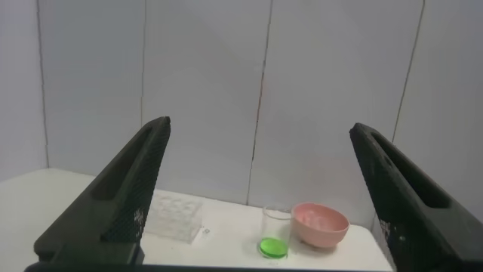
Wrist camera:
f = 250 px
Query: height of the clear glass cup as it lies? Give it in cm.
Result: I'd say 9 cm.
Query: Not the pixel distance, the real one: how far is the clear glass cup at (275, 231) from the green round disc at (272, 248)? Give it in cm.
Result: ~5 cm
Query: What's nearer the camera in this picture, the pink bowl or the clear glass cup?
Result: The nearer one is the clear glass cup.
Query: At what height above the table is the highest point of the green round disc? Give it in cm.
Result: It reaches 4 cm.
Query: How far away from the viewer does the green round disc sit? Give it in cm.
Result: It's roughly 59 cm from the lens.
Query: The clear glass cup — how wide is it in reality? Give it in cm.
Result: I'd estimate 7 cm.
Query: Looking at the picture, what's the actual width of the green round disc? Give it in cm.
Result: It's about 5 cm across.
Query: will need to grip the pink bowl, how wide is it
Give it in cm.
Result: roughly 14 cm
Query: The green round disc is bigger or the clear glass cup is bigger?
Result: I'd go with the clear glass cup.
